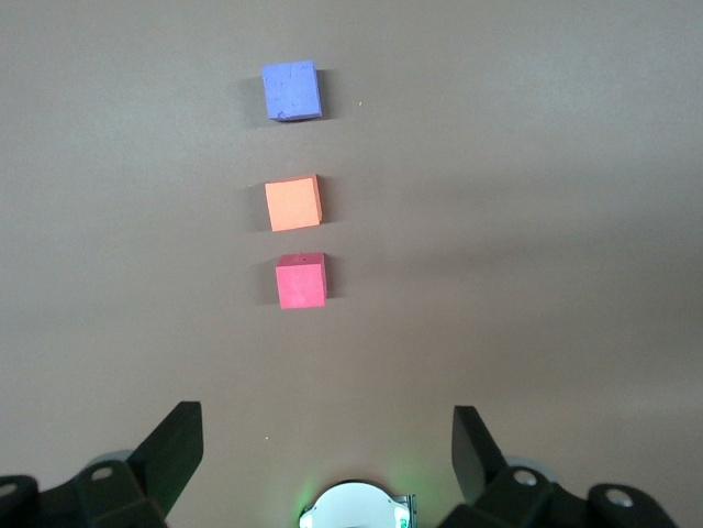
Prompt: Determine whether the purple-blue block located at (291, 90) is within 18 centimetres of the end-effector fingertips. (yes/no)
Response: No.

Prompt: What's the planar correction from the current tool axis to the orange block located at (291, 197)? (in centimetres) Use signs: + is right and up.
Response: [-6.8, 11.8]

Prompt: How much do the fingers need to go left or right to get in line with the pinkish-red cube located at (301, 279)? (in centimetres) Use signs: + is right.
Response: -6.0

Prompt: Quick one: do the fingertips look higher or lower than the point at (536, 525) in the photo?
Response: Higher.

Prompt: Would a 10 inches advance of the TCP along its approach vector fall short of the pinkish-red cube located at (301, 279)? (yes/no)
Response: Yes.

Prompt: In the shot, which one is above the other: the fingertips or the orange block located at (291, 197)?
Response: The orange block located at (291, 197).

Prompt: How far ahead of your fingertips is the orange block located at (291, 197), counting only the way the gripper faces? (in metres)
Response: 0.373

